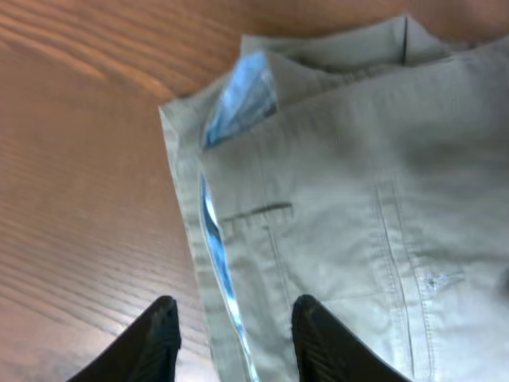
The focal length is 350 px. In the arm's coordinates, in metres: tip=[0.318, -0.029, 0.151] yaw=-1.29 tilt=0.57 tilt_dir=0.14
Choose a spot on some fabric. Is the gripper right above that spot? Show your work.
Fabric: pixel (392, 189)
Where the gripper would land: (216, 261)
Offset right in the image ≈ 0.128 m
Offset up in the image ≈ 0.053 m
Image right, in the arm's axes = (cos(yaw), sin(yaw)) = (cos(-1.29), sin(-1.29)) = (0.277, -0.961)
Image up, in the arm's axes = (-sin(yaw), cos(yaw)) = (0.961, 0.277)
Move = offset right × image right + offset up × image up = 0.128 × (0.277, -0.961) + 0.053 × (0.961, 0.277) = (0.086, -0.108) m
Goal = tip + move = (0.318, -0.029) + (0.086, -0.108) = (0.404, -0.137) m
Distance to move = √(0.086² + (-0.108)²) = 0.138 m
Lined up (within 0.02 m)? 0.138 ≥ 0.02, so no
